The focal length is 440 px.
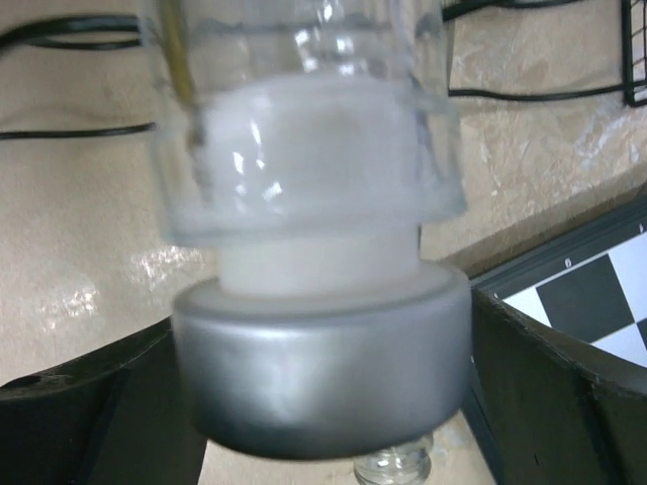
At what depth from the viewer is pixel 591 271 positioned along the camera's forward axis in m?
0.18

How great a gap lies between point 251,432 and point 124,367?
0.03m

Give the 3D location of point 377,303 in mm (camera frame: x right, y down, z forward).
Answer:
(12, 13, 93)

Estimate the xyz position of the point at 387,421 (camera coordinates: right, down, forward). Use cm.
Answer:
(1.3, 3.6, 8.7)

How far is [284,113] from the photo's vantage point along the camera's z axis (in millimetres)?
96

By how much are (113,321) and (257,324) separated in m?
0.15

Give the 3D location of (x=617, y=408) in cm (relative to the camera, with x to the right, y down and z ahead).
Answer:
(4.8, 2.7, 6.7)

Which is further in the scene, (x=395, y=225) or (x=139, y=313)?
(x=139, y=313)

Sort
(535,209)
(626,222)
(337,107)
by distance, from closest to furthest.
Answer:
1. (337,107)
2. (626,222)
3. (535,209)

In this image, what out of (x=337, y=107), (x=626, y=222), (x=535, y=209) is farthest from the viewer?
(x=535, y=209)

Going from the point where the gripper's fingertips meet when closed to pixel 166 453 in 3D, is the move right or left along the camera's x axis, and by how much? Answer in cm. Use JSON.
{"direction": "left", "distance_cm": 4.2}

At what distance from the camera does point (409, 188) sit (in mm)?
104

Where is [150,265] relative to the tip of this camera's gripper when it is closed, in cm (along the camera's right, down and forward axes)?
(-8.8, -1.8, 6.0)

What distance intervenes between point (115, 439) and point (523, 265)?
0.540ft

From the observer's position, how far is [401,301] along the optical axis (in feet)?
0.31

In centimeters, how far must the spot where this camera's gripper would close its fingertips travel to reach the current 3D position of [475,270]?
8.7

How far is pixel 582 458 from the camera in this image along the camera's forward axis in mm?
77

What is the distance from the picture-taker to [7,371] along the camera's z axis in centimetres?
21.4

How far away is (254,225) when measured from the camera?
0.10m

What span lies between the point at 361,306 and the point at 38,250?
180 mm

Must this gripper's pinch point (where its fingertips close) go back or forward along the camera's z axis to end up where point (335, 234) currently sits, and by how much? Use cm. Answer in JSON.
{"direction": "back", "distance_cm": 4.9}

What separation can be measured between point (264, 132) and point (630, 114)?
0.622 feet

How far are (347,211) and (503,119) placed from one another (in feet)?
0.45

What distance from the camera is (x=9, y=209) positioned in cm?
20.6

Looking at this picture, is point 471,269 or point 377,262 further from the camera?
point 471,269

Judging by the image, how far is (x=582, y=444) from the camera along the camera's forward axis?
0.253ft

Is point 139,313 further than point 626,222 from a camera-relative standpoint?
Yes
